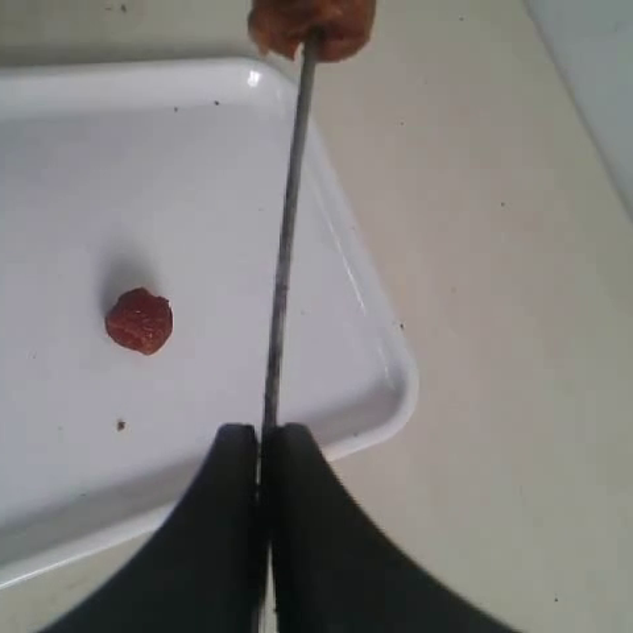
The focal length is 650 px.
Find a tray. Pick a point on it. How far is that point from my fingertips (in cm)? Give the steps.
Where the fingertips would meet: pixel (264, 473), depth ≈ 12.0 cm
Tray: pixel (8, 198), depth ≈ 26.1 cm
Ahead = object depth − fingertip depth = 26.1 − 12.0 = 14.1 cm
Right of the fingertips ≈ -10.1 cm
Down from the fingertips ≈ -7.1 cm
Distance = √(ahead² + right² + down²) = √(14.1² + (-10.1)² + (-7.1)²) = 18.7 cm
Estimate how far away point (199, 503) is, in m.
0.09
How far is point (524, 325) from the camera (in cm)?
33.5
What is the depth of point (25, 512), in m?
0.22
